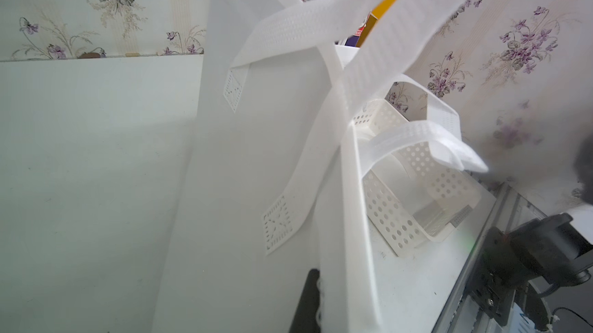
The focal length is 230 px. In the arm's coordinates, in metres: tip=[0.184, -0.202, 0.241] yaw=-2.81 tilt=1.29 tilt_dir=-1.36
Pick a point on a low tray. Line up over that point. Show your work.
Low tray: at (387, 220)
Going straight down, the gripper lands at: (324, 278)
Error right in the picture ≈ 0.189 m
Error up in the picture ≈ 0.164 m
Picture right, in the arm's axes = (cos(yaw), sin(yaw)) = (cos(-2.81), sin(-2.81)) = (-0.946, -0.326)
Picture up, in the arm's axes = (-sin(yaw), cos(yaw)) = (0.326, -0.946)
Move = error right × picture right + error up × picture up = 0.189 × (-0.946, -0.326) + 0.164 × (0.326, -0.946) = (-0.125, -0.217) m
Goal = tip + move = (0.184, -0.202) + (-0.125, -0.217) = (0.059, -0.419) m
Length of the move = √((-0.125)² + (-0.217)²) = 0.250 m
Already lined up (within 0.02 m)? 0.250 ≥ 0.02, so no
